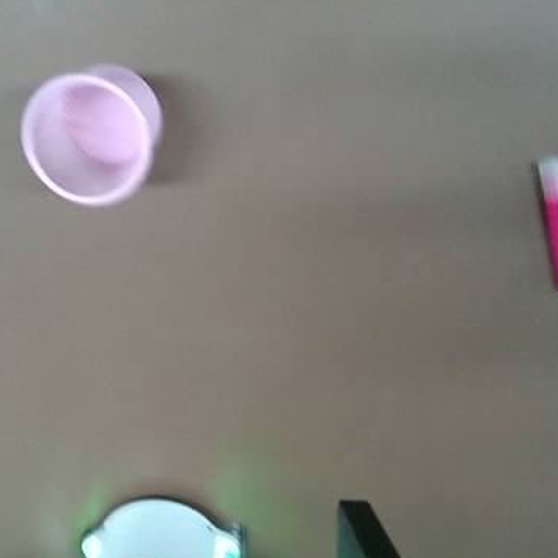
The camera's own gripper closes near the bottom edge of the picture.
How far forward until the jaws are level with the pink cup? Round it. -> 36 centimeters
Seen from my wrist camera, is the pink cup above or below my line, and how far? Round it. -> 19 centimeters up
Which way is the pink cup, left or right of the gripper jaws? -> Left
